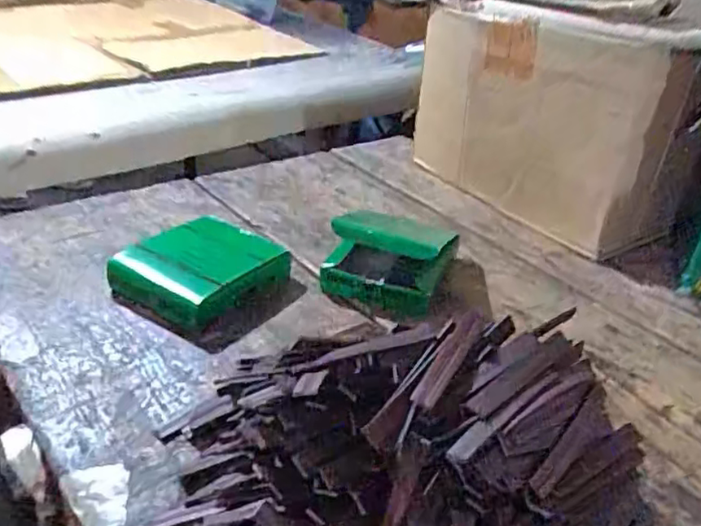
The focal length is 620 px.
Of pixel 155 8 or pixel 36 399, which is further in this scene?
pixel 155 8

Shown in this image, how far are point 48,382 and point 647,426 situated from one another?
47.2 centimetres

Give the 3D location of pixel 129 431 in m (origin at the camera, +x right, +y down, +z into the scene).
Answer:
(-0.158, 0.121, 0.457)

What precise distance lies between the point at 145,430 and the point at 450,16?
0.59 m

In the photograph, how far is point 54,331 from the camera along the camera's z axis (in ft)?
1.80

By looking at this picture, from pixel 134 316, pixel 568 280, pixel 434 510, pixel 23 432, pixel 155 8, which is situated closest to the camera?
pixel 434 510

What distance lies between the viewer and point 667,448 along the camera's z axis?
1.504 feet

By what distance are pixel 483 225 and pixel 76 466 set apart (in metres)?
0.50

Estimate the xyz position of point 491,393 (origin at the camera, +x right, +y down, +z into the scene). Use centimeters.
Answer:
(7.9, 7.4, 34.6)

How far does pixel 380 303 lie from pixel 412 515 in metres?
0.29

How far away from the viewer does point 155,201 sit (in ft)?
2.55

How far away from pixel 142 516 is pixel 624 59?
58.2 centimetres

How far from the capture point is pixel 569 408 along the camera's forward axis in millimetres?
360

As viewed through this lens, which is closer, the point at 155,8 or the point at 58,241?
the point at 58,241

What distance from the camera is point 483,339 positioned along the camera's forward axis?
386 millimetres

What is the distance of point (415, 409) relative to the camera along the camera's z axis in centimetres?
33.8

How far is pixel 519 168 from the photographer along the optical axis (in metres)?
0.81

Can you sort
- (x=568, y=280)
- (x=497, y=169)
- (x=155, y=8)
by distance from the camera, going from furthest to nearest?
(x=155, y=8) > (x=497, y=169) > (x=568, y=280)

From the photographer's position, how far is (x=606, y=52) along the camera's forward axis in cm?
61.2

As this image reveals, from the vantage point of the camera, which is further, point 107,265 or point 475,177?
point 475,177

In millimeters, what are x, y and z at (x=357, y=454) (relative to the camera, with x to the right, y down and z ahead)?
(4, 107, 347)

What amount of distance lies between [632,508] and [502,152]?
0.52 m

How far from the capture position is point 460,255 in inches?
27.08
